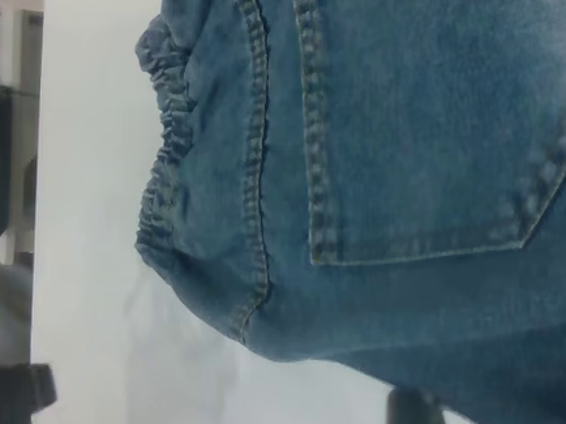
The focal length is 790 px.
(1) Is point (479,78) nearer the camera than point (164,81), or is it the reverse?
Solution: point (479,78)
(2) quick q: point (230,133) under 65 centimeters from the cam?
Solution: yes
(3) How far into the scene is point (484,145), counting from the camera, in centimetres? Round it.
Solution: 21
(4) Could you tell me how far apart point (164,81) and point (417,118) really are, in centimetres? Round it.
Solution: 17
